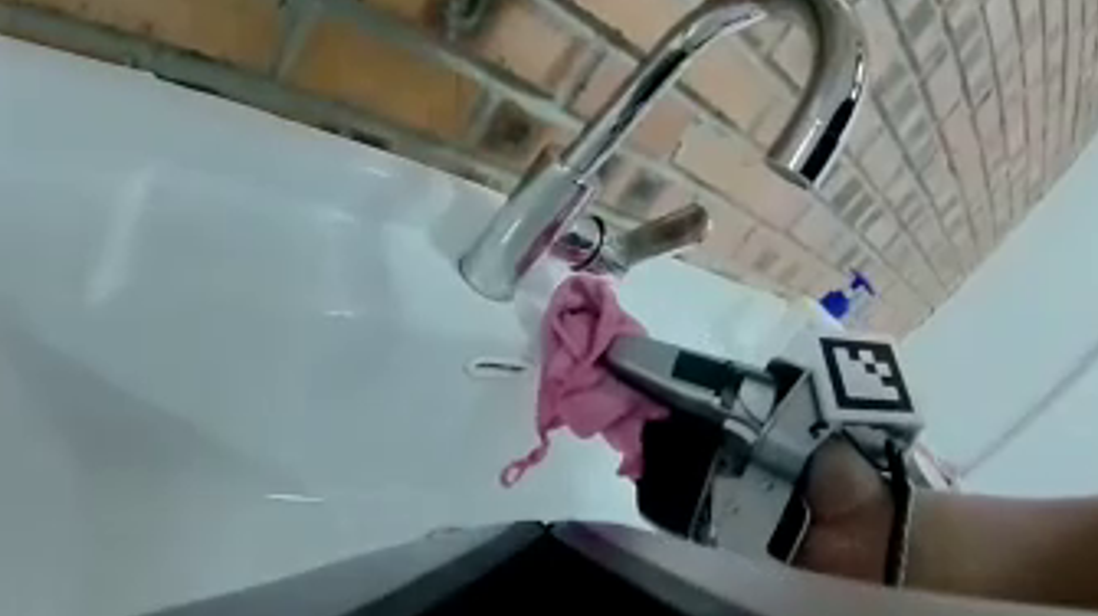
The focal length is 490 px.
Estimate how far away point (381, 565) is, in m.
0.076
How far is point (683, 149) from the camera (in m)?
0.418
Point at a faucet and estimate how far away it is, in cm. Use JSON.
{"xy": [555, 191], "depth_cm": 30.5}
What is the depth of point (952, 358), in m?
1.009
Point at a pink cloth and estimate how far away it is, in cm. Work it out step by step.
Pixel: (585, 401)
Edge pixels: (541, 379), (665, 412)
Span in pixels = √((665 − 541)² + (412 − 379)²) = 128 px
Actual span ≈ 7.9 cm
Distance from the camera = focal length × actual span ÷ span in pixels = 490 × 7.9 ÷ 128 = 30.2 cm
